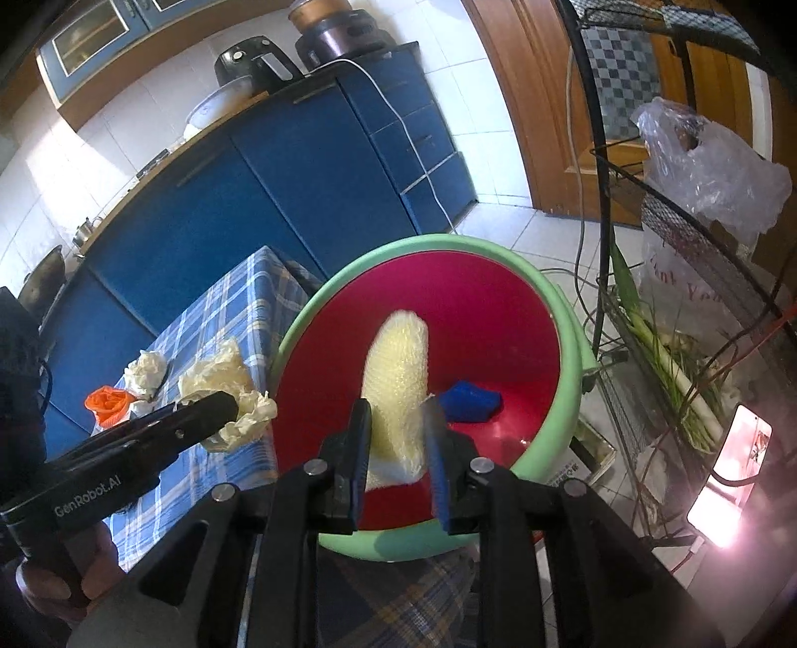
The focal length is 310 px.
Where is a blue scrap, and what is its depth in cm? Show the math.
Location: (471, 402)
Edge pixels: (470, 382), (471, 423)
Size in the image = √((471 − 470)² + (423 − 382)²) = 41 px
Physical size ≈ 5.5 cm
Depth = focal length × physical size / size in the image = 310 × 5.5 / 41 = 41.6 cm
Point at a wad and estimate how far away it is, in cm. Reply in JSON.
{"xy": [224, 383], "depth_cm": 14.8}
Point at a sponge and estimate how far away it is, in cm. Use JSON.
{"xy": [399, 383], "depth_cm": 12.8}
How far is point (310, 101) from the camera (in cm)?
65.8
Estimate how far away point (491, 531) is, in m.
0.054
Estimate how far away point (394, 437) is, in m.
0.121
